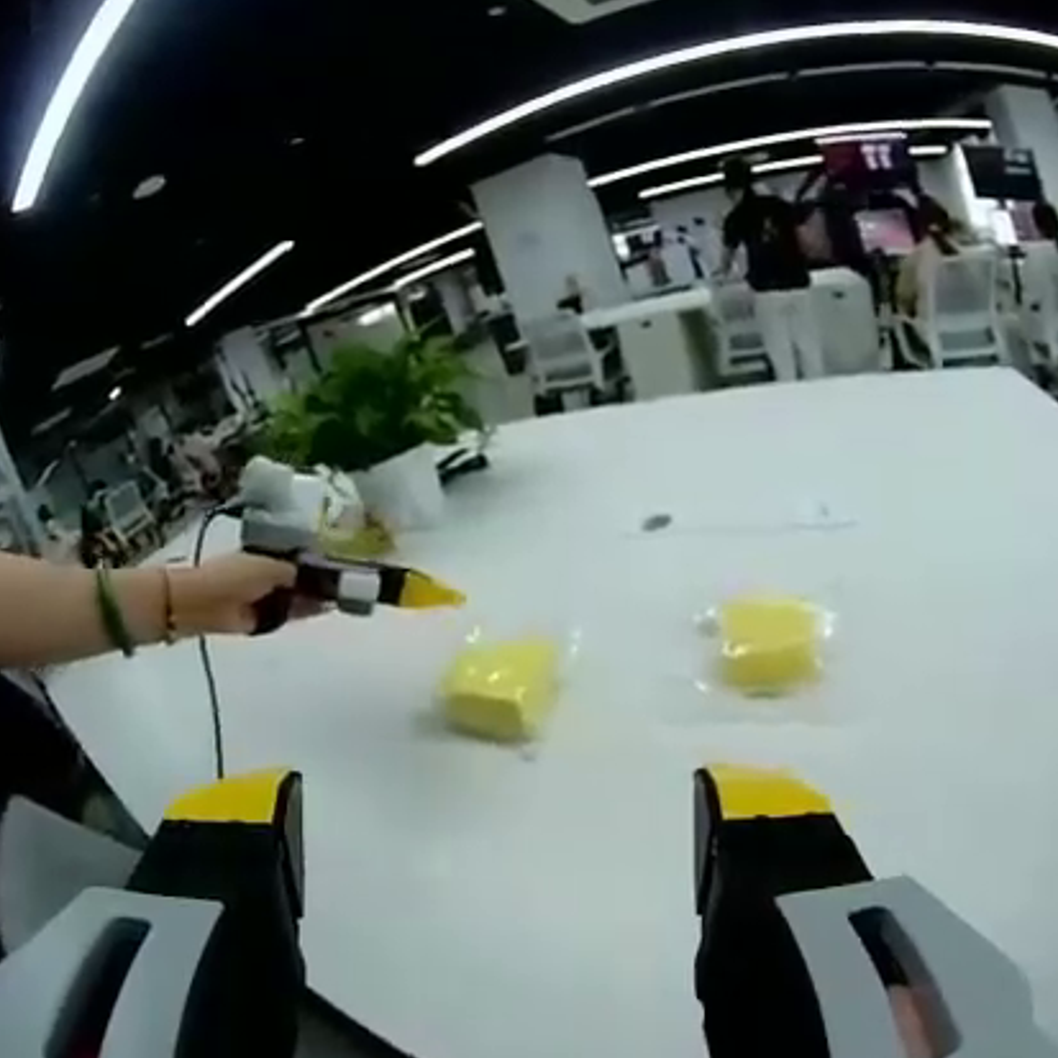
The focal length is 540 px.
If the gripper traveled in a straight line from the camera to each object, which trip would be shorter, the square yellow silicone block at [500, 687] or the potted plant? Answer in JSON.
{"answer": "the square yellow silicone block"}

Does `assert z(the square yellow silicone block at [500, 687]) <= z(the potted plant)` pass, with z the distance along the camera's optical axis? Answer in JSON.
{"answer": "yes"}

